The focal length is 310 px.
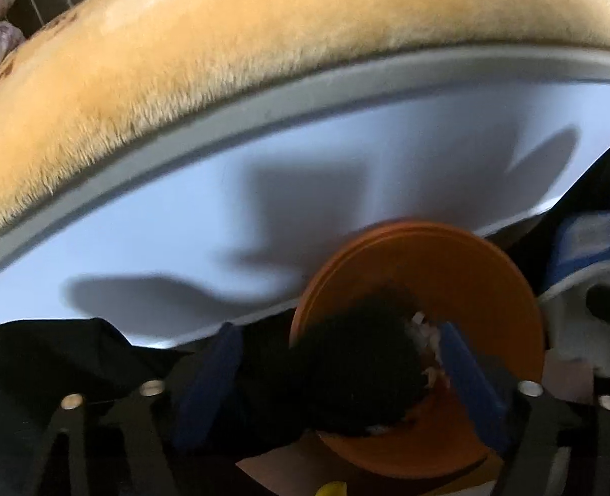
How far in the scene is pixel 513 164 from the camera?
298 mm

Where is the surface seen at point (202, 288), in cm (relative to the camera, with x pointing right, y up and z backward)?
(-11.4, -4.4, -33.1)

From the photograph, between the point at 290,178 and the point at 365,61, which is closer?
the point at 365,61

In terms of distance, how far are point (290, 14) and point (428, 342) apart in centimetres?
43.9

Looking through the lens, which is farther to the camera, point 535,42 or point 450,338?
point 535,42

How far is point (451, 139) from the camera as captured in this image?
232mm

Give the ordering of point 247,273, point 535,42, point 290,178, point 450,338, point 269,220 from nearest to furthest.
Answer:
1. point 450,338
2. point 535,42
3. point 290,178
4. point 269,220
5. point 247,273

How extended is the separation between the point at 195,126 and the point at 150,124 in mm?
24

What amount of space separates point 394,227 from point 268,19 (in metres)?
0.231

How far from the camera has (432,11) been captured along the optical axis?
0.101 m

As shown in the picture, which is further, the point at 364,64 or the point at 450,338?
the point at 364,64

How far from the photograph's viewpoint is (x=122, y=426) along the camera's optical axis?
0.189 ft

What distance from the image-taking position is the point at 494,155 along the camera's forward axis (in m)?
0.272

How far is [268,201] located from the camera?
0.241 meters

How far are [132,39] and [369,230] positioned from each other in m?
0.253

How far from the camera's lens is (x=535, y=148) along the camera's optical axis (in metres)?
0.279

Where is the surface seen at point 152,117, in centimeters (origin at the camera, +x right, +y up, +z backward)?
(-6.5, 5.4, -11.1)

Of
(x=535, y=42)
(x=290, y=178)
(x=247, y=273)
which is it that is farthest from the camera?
(x=247, y=273)

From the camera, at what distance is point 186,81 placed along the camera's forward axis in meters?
0.103

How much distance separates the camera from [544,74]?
6.23 inches

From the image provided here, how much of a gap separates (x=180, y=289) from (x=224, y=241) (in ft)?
0.310

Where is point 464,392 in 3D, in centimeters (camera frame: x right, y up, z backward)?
(5.0, -4.7, -8.2)

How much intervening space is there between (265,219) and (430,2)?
7.98 inches
